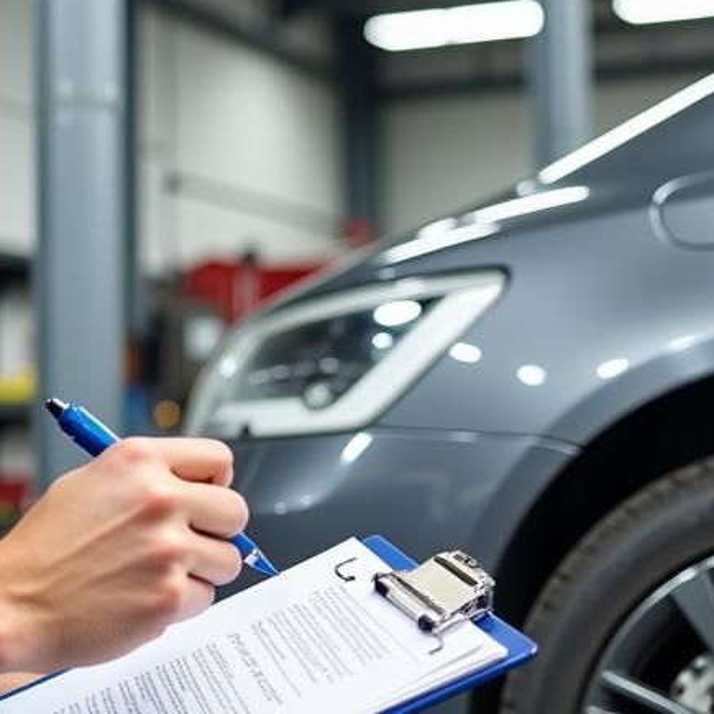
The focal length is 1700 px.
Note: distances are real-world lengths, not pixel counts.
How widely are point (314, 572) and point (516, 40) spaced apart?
17225mm

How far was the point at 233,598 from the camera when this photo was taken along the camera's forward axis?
1316 mm

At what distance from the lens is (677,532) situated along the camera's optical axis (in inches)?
83.1

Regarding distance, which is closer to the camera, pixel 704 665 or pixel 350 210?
pixel 704 665

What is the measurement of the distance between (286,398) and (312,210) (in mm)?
15751

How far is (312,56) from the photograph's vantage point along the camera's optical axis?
17.8 m

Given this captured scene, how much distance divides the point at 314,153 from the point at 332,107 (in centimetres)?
77

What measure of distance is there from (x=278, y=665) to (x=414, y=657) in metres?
0.11

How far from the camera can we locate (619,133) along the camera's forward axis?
242 cm

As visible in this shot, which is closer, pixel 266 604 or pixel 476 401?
pixel 266 604

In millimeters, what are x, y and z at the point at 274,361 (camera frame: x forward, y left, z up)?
(2448, 119, -7)

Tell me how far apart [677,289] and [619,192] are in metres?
0.19

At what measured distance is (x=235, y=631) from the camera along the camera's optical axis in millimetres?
1259

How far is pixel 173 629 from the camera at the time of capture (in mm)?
1316

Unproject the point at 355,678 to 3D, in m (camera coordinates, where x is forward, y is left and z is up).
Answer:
(1.08, 0.00, -0.20)

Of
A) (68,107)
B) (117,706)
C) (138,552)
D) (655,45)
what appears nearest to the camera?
(138,552)

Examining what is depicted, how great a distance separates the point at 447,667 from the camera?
1.06 metres

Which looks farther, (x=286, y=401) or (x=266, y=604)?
(x=286, y=401)

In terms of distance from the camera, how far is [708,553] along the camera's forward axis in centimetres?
212

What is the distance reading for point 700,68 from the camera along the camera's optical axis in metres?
18.7

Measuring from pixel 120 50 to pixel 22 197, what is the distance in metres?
9.65

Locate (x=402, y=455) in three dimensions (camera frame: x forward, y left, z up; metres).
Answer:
(2.19, -0.06, -0.13)

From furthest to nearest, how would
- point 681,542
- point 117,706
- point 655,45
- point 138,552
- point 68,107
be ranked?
point 655,45
point 68,107
point 681,542
point 117,706
point 138,552
